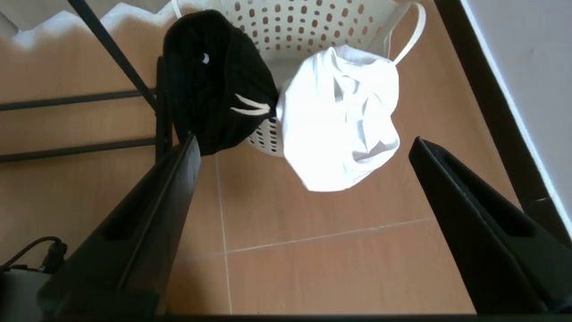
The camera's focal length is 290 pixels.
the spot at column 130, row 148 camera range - 81 cm.
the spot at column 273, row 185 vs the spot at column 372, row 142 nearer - The spot at column 372, row 142.
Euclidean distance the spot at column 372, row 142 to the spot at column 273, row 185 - 34 cm.
